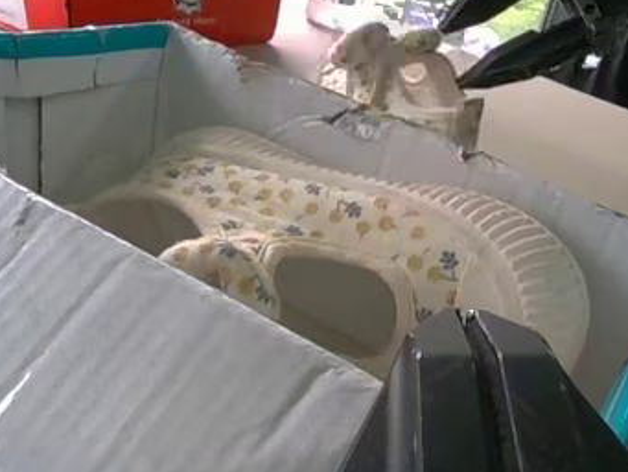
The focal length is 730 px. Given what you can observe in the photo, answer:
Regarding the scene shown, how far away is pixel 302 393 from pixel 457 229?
0.141 metres

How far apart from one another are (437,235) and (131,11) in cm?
35.8

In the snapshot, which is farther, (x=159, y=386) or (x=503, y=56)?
(x=503, y=56)

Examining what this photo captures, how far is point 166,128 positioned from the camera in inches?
13.00

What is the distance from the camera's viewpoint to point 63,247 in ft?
0.488

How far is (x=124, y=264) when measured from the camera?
0.471 ft

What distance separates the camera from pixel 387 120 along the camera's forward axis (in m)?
0.292

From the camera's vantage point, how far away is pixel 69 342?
134 mm

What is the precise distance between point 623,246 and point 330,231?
107mm

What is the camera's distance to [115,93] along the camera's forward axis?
0.308 m

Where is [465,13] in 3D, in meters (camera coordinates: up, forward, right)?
(0.116, 0.385, 0.080)

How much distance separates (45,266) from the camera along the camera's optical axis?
146 millimetres

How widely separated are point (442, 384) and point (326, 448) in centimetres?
5.0

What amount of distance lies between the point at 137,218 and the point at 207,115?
0.061 metres

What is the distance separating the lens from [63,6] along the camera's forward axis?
19.64 inches

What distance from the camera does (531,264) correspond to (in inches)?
8.93

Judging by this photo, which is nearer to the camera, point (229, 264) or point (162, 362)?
point (162, 362)

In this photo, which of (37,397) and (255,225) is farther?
(255,225)

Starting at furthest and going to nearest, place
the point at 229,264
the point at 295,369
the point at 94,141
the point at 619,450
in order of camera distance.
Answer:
the point at 94,141 → the point at 229,264 → the point at 295,369 → the point at 619,450

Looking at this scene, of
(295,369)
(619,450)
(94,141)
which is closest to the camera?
(619,450)

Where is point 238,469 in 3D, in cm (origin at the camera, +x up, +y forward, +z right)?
(-3.7, 11.4, -1.2)

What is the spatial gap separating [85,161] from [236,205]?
75 mm

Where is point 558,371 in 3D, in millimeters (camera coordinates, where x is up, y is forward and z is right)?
(-14, 71, 25)
